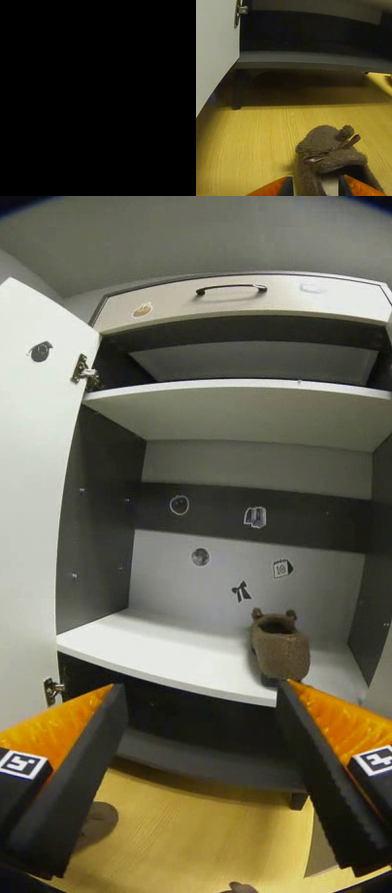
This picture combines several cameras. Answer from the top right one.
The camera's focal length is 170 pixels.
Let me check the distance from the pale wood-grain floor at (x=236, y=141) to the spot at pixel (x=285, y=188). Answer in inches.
approximately 6.7 inches
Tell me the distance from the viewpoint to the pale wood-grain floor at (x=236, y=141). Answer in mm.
approximately 259 millimeters
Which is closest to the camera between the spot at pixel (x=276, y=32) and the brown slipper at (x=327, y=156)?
the brown slipper at (x=327, y=156)
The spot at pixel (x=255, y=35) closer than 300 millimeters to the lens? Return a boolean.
false
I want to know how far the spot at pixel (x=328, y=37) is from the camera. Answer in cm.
approximately 51.9 centimeters
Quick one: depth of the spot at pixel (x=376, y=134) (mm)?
approximately 283 millimeters
